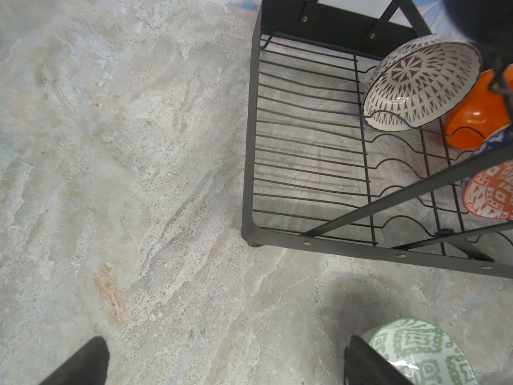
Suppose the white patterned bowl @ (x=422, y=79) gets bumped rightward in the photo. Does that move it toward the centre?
no
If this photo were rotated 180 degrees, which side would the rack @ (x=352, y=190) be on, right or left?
left
